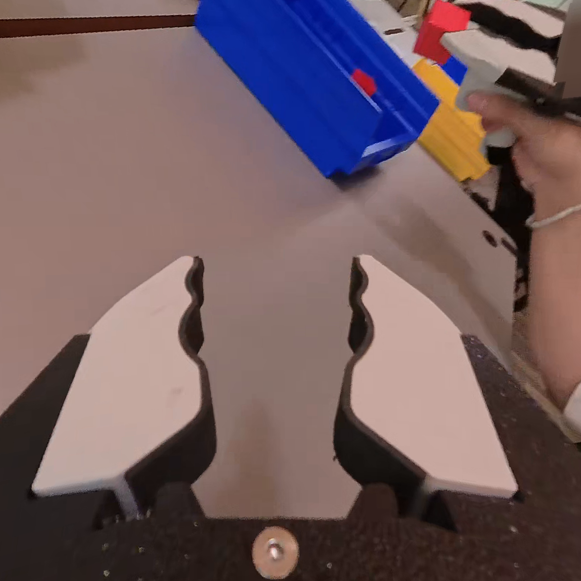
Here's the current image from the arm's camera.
1. How much extra distance from the camera does point column 533, row 378 have compared with point column 285, row 554?
approx. 174.2 cm
2. Find the distance between point column 274, row 3 and the camera.
approx. 40.5 cm
3. What's the camera depth reading for point column 119, row 450?
approx. 6.4 cm
